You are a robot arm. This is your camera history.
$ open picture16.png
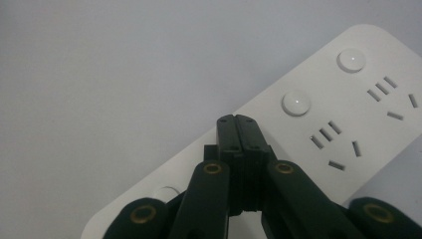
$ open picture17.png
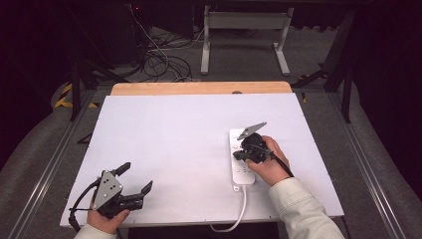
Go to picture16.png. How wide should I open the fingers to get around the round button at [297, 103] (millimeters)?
15
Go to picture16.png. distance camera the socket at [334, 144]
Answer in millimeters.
108
